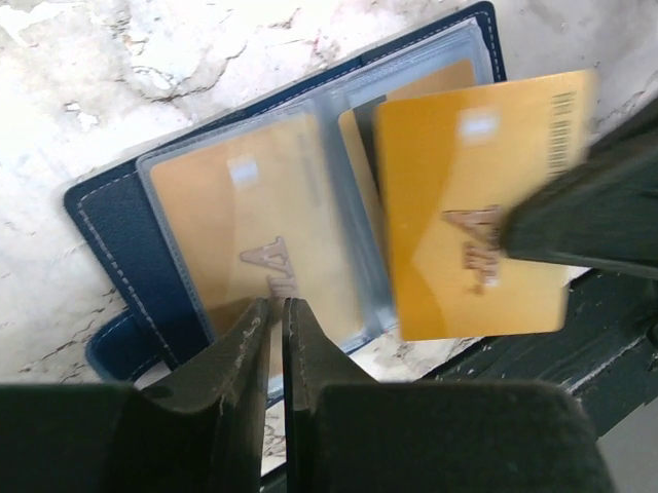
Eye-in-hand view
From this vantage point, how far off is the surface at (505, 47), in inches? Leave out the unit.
7
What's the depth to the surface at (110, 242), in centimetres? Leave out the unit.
13
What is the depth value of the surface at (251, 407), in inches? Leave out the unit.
4
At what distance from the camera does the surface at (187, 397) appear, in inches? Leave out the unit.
3
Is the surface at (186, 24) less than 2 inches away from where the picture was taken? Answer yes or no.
no
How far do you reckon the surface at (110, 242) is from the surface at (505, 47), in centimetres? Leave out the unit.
16
